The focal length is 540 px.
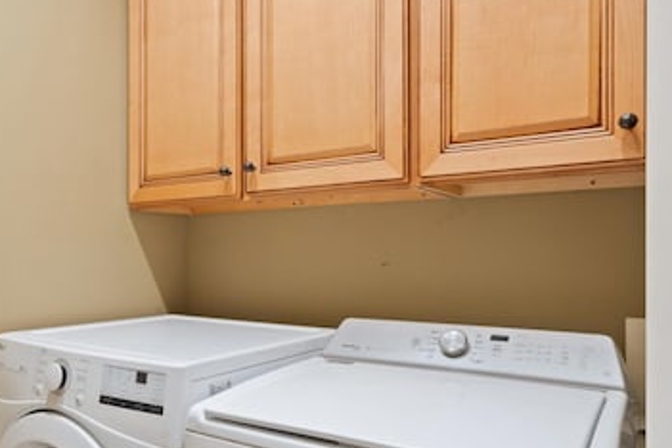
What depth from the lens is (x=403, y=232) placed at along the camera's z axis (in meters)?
1.74

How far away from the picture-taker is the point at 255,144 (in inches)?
61.3

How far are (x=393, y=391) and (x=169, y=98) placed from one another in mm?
1151

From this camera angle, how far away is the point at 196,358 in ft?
3.64

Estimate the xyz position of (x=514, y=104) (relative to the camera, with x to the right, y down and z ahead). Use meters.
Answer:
(0.36, -0.25, 1.28)

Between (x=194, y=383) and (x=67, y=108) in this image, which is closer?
(x=194, y=383)

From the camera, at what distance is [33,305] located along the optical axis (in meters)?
1.44

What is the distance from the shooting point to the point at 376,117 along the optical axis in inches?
55.7

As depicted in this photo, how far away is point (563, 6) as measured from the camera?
1247 millimetres

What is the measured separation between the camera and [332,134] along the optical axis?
4.80ft

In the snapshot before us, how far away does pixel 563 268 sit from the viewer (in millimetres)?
1550

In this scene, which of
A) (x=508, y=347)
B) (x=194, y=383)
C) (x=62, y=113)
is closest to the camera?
(x=194, y=383)

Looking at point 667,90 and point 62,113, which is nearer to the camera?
point 667,90

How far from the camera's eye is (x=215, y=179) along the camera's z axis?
5.26ft

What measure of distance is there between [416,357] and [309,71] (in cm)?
79

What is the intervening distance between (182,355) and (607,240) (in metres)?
1.09

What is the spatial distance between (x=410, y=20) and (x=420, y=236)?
0.62 metres

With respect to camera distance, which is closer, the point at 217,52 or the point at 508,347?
the point at 508,347

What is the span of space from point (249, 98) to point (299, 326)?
0.75 metres

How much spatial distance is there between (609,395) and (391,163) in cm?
67

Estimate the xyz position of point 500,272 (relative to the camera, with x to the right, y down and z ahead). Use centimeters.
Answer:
(44, 14, 161)

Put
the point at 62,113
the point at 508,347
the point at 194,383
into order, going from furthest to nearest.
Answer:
the point at 62,113 → the point at 508,347 → the point at 194,383

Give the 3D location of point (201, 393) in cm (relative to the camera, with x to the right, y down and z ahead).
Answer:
(-27, 34, 104)
